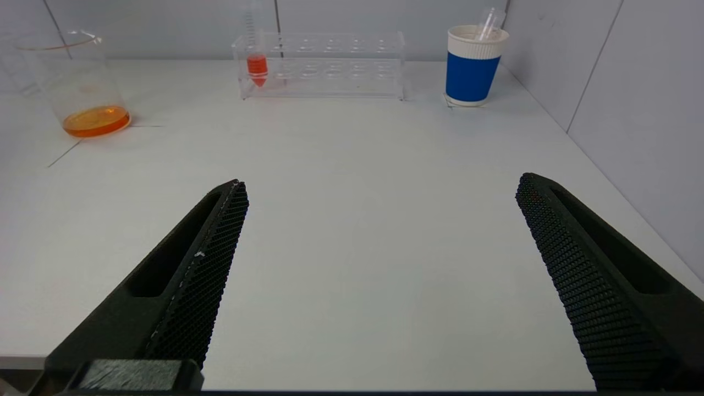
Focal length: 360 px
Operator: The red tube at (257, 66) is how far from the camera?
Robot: about 50.5 centimeters
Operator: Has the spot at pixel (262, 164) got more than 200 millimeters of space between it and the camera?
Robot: yes
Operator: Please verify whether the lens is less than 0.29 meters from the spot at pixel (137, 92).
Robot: no
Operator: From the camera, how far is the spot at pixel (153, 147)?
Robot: about 41.4 centimeters
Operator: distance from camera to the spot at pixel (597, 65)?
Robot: about 38.6 centimeters
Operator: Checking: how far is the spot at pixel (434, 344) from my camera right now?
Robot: about 22.7 centimeters
